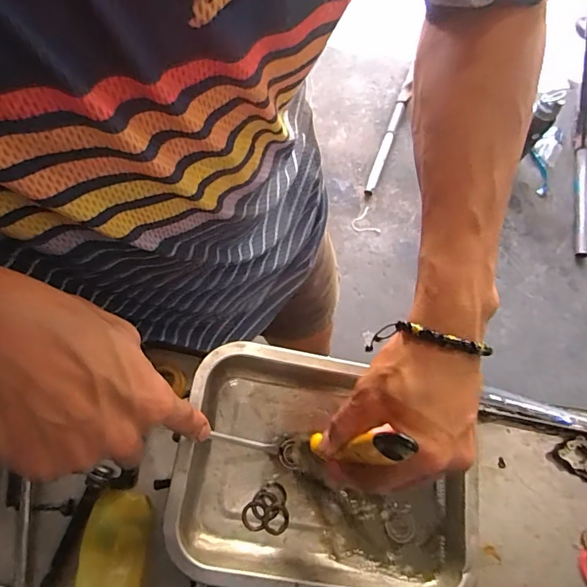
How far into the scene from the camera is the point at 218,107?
0.245 metres

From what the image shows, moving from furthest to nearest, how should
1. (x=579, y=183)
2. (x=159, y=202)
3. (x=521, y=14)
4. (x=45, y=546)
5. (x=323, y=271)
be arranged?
(x=579, y=183)
(x=323, y=271)
(x=45, y=546)
(x=521, y=14)
(x=159, y=202)

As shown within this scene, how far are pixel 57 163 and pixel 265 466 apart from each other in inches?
12.29

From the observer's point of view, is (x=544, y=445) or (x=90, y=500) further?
(x=544, y=445)

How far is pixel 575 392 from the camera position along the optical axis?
1510 mm

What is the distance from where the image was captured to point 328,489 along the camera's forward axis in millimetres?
410

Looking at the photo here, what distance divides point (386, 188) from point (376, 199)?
3.23 inches

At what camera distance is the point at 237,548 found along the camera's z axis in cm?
37.4

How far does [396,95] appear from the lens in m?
1.778

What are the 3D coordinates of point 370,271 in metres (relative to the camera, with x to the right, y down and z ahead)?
(0.251, -0.073, 1.513)

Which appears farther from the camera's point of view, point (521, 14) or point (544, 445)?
point (544, 445)

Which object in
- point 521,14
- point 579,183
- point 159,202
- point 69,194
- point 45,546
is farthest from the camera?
point 579,183

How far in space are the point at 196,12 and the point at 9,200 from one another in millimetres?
142

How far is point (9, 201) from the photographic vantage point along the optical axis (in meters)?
0.230

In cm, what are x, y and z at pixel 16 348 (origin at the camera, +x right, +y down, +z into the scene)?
(-12.6, 2.5, 19.1)

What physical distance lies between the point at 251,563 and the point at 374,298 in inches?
45.68

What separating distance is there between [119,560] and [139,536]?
0.074ft

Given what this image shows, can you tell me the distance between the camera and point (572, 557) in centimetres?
42.5

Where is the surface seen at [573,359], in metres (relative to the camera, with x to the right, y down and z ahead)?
(0.911, 0.216, 1.545)

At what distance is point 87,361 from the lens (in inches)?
8.30

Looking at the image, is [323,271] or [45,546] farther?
[323,271]

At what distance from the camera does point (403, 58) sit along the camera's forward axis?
187.7cm

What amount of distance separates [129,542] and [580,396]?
154.2cm
